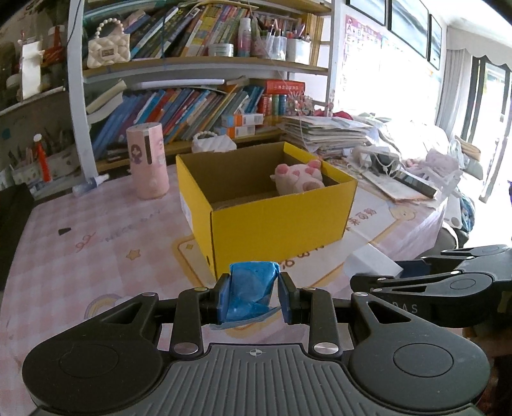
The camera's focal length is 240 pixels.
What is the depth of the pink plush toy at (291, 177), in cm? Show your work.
Physical span ≈ 8.6 cm
Edge pixels: (273, 181), (321, 173)
Span in pixels = √((321 - 273)² + (181 - 173)²) = 49 px
Depth = focal length × physical span / span in pixels = 240 × 8.6 / 49 = 42.1 cm
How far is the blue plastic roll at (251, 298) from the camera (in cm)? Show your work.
Physical span ≈ 3.5 cm
Edge pixels: (250, 319), (255, 261)
Span in pixels = √((255 - 250)² + (319 - 261)²) = 58 px
Depth = focal length × physical span / span in pixels = 240 × 3.5 / 58 = 14.5 cm
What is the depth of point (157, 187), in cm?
51.4
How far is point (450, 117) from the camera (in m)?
2.480
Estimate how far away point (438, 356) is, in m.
0.045
